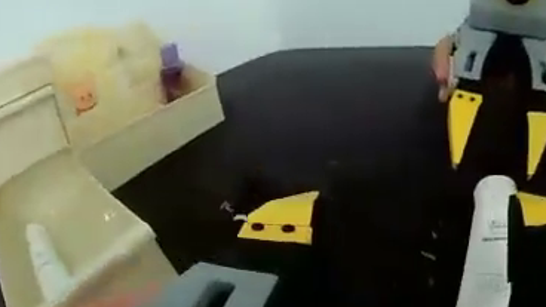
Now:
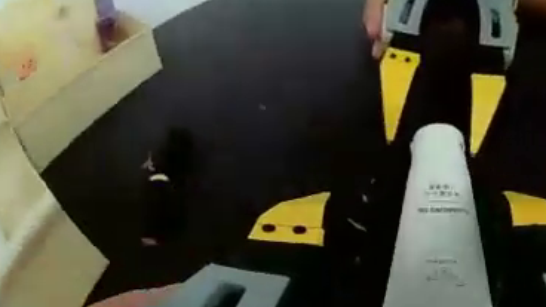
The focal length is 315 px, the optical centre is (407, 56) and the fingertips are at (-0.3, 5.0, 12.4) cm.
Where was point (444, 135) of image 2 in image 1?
[501, 184]
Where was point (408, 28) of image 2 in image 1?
[472, 75]
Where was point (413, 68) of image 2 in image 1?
[476, 106]
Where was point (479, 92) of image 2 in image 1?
[534, 126]
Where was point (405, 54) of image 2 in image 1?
[470, 94]
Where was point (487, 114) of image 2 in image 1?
[540, 145]
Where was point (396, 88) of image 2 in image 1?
[462, 121]
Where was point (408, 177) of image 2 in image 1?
[473, 216]
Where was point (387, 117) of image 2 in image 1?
[454, 144]
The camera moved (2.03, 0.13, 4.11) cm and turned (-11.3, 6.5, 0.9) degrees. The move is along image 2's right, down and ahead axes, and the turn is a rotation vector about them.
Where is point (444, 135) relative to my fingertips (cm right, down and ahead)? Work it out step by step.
In image 1: (501, 184)
Lens distortion: too large to triangulate
Estimated depth ≈ 15.4 cm
Right of the camera = (x - centre x) * depth / focal length = (444 - 407) * 15.4 / 315 = 1.8 cm
Down from the camera = (y - centre y) * depth / focal length = (135 - 56) * 15.4 / 315 = 3.9 cm
Offset = (right, down, depth) - fingertips = (1.8, 3.9, 15.4) - (-0.3, 5.0, 12.4) = (2.1, -1.1, 3.0) cm
Would the fingertips close on that exact spot? no
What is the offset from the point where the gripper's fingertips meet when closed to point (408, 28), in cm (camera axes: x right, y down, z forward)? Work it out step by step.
In image 1: (472, 75)
Lens distortion: small
Corrected for the turn = (472, 75) rotated by (11.3, -6.5, -0.9) degrees = (435, 12)
Parallax in x = 435 - 408 = 27 px
Pixels from centre = 435 - 407 = 28 px
Depth = (focal length * move right - pixels from centre * move ahead) / parallax = (315 * 2.03 - 28 * 4.11) / 27 = (639.45 - 115.08) / 27 = 524.37 / 27 = 19.4 cm
Right of the camera = (x - centre x) * depth / focal length = (408 - 407) * 19.4 / 315 = 0.1 cm
Down from the camera = (y - centre y) * depth / focal length = (28 - 56) * 19.4 / 315 = -1.7 cm
Offset = (right, down, depth) - fingertips = (0.1, -1.7, 19.4) - (-0.3, 5.0, 12.4) = (0.4, -6.7, 7.0) cm
Would the fingertips close on that exact spot? no
